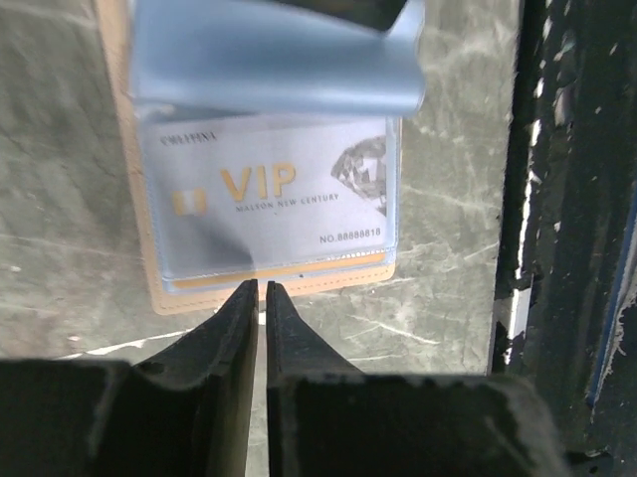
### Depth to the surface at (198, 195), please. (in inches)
I'd estimate 5.9in.

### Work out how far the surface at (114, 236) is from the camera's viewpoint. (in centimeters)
Close to 15.7cm.

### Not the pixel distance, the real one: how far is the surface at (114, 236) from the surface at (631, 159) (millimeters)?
That's roughly 233mm.

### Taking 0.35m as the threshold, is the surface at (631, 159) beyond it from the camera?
no

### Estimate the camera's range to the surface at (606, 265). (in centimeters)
About 23.4cm from the camera.

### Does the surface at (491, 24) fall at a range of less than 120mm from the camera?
no

